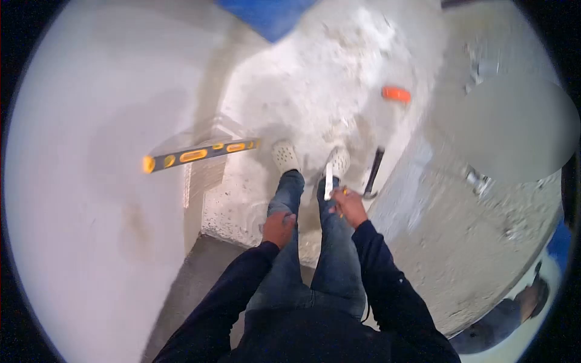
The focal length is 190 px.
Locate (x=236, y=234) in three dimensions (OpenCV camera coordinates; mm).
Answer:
(-397, 372, 1283)

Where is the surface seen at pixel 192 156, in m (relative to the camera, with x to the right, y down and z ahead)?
(-0.341, -0.090, 0.575)

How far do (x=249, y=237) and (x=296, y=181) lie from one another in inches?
25.82

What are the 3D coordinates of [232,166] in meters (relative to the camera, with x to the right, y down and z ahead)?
(-0.339, -0.095, 1.040)

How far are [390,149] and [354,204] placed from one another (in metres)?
0.63

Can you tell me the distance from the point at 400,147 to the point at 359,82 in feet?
1.34

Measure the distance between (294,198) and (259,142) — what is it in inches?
14.91

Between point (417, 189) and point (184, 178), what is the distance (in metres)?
1.05

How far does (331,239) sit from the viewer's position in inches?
23.93

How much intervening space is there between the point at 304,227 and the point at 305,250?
0.675 ft

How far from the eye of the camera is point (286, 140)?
3.003ft

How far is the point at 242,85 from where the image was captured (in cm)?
81.3

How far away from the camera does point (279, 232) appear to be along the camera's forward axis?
1.688ft

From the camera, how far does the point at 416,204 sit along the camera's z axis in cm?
70.7

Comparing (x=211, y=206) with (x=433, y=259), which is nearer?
(x=433, y=259)

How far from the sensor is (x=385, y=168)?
37.34 inches

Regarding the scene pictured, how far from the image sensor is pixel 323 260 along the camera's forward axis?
1.912 feet

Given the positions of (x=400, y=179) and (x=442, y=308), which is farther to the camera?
(x=400, y=179)

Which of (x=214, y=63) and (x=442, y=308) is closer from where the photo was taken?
(x=442, y=308)

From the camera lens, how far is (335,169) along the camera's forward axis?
956 millimetres

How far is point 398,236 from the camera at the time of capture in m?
0.75

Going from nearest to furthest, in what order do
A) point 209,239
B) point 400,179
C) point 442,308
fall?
point 442,308
point 400,179
point 209,239

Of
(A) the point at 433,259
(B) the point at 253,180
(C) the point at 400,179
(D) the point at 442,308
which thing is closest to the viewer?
(D) the point at 442,308
